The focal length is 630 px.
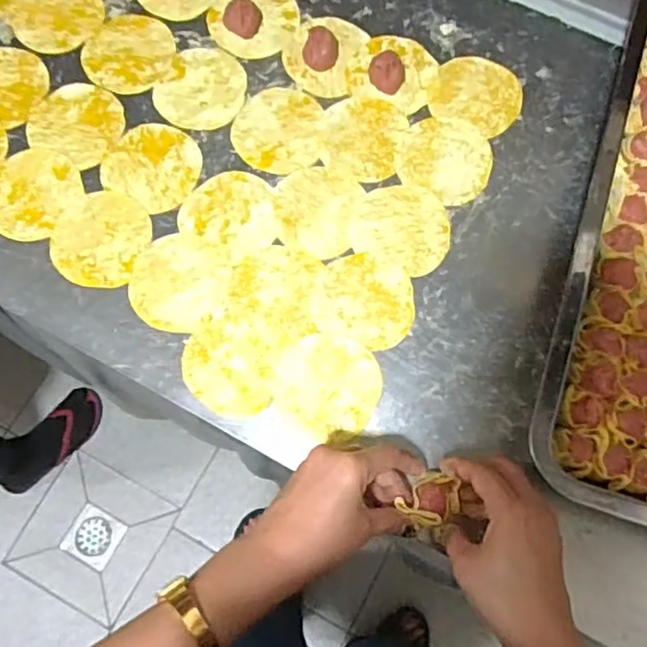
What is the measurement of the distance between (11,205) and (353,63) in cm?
32.5

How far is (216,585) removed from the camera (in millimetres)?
359

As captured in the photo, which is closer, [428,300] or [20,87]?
[428,300]

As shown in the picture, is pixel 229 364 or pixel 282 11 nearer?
pixel 229 364

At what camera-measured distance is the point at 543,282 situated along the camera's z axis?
21.08 inches

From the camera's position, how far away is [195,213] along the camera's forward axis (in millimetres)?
537

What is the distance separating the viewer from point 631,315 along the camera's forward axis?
481 mm

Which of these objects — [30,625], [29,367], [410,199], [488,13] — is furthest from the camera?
[29,367]

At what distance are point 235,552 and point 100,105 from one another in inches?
16.02

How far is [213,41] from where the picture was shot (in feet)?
1.92

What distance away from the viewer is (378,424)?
48.9 centimetres

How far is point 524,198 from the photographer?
1.800ft

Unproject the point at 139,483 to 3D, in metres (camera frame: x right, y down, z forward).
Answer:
(-0.362, 0.314, 1.245)

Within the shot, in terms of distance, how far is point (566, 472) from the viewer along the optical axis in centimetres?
44.6

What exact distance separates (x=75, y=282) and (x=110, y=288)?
0.091ft

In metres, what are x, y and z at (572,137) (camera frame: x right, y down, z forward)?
(0.221, -0.165, 0.562)

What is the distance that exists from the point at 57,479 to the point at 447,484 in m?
1.03

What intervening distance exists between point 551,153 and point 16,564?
119.1 cm

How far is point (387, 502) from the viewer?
1.501 ft

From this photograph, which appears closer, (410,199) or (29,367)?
(410,199)

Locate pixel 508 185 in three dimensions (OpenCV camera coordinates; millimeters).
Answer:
(161, -120, 549)

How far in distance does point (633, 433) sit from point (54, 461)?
1.10 metres

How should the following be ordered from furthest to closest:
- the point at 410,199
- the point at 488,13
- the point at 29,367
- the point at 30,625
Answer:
the point at 29,367, the point at 30,625, the point at 488,13, the point at 410,199
